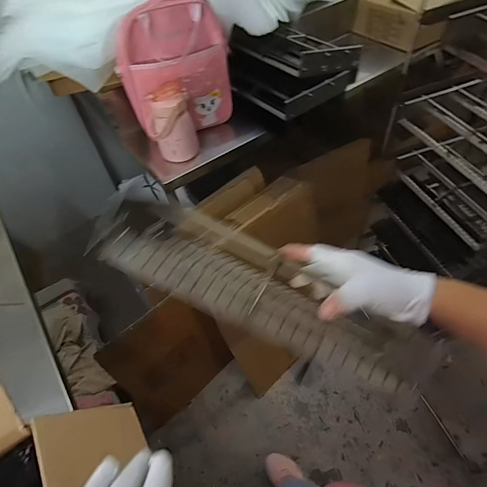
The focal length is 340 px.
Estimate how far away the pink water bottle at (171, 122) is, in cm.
88.9
